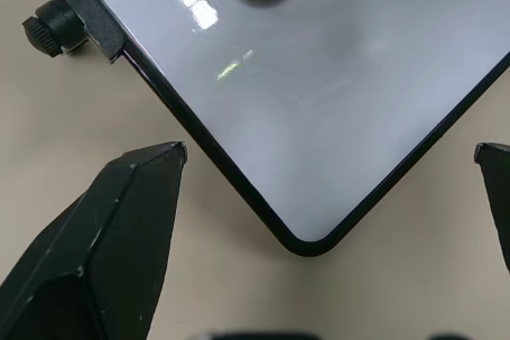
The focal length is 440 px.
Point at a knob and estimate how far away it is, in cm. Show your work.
Pixel: (52, 28)
Endpoints: (34, 45), (75, 14)
Span in the image = sqrt((75 - 34)**2 + (45 - 14)**2) = 51 px
Actual span ~ 1.4 cm
Distance = focal length * actual span / span in the image = 440 * 1.4 / 51 = 12.1 cm
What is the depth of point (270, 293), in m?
0.144
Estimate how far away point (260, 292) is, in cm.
14.3
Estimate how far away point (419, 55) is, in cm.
16.3
